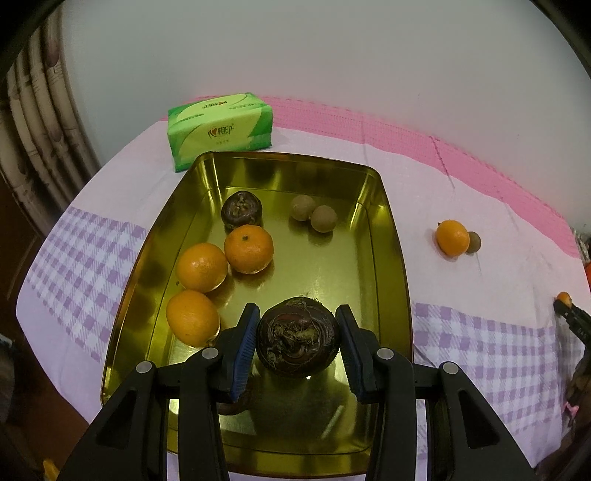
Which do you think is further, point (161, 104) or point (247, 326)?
point (161, 104)

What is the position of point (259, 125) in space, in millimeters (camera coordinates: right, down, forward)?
(-47, -156, 252)

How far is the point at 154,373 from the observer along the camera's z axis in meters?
0.06

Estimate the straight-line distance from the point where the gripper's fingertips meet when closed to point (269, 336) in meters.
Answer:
0.04

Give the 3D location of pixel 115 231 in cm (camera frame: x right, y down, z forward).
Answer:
(-20.0, -2.1, 19.2)

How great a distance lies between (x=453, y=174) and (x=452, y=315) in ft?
0.89

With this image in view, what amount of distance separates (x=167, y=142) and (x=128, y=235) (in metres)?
0.19

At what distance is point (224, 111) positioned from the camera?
228 millimetres

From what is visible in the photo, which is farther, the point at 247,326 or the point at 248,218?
the point at 248,218

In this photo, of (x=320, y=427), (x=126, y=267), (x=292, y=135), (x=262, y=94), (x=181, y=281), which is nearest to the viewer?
(x=320, y=427)

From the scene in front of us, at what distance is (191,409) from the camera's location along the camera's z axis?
0.159 feet

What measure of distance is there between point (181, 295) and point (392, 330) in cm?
14.3

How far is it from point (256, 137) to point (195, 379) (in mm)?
278

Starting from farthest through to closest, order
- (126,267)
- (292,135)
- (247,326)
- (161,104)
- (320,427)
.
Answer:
1. (161,104)
2. (292,135)
3. (126,267)
4. (320,427)
5. (247,326)

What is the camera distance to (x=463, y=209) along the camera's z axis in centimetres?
26.0

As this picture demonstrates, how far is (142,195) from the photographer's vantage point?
22.5 centimetres

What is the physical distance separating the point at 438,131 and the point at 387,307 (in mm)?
440

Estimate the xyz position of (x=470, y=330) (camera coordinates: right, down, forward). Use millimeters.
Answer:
(167, 76, 161)

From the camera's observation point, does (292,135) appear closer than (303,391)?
No

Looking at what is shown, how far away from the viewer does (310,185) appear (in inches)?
8.85

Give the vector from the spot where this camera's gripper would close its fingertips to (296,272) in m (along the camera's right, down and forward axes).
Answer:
(0.000, -0.017, 0.055)

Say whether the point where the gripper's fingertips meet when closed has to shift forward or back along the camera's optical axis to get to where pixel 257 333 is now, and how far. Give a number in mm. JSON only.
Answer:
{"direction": "back", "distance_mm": 28}

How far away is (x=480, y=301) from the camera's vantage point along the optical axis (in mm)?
180

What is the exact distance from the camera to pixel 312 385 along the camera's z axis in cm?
13.6

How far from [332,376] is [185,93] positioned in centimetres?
64.3

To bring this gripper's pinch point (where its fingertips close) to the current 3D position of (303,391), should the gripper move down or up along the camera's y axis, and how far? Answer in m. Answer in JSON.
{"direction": "down", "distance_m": 0.061}

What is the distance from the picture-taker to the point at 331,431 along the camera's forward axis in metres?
0.12
